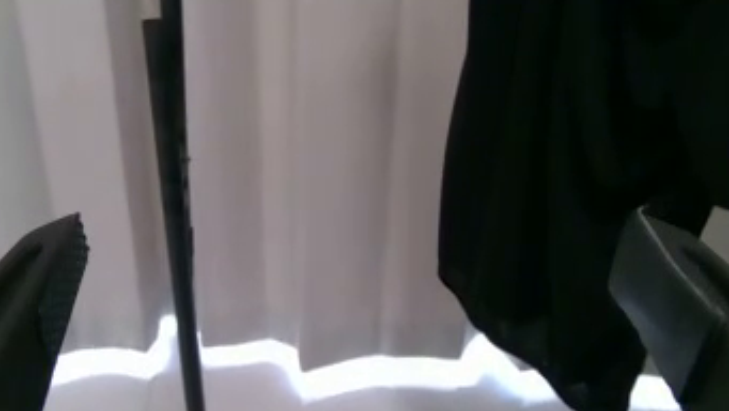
1. Find the depth of the spot at x=580, y=78. [cm] Round it. Reply in plain English.
66 cm or so.
2. Give me the range from the camera to the spot at x=415, y=11. [cm] Round it. Reply in plain English.
It's 103 cm away.
3. From the camera, how far is the spot at x=430, y=204 (cm)? Round it. Reply in plain English.
The depth is 117 cm.
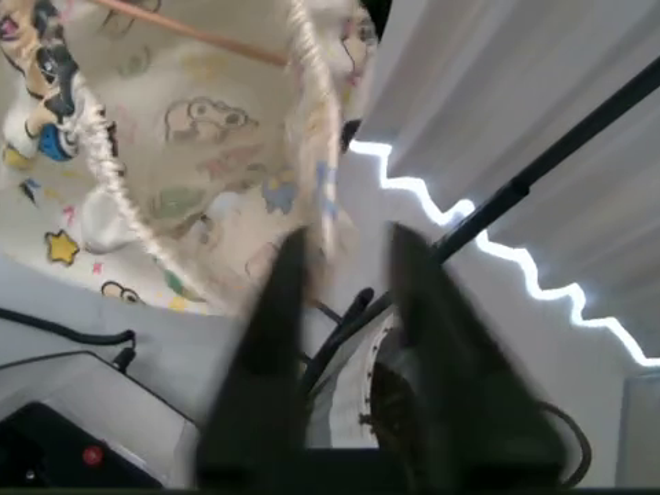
4. Find the depth of the spot at x=407, y=32. [cm] Round it. Reply in plain English.
121 cm or so.
5. Give me the range from the camera to the spot at x=380, y=116. [cm] Round it. Reply in plain English.
It's 144 cm away.
6. From the camera, how far is the spot at x=382, y=173 (cm)? Round it. Reply in plain English.
The depth is 146 cm.
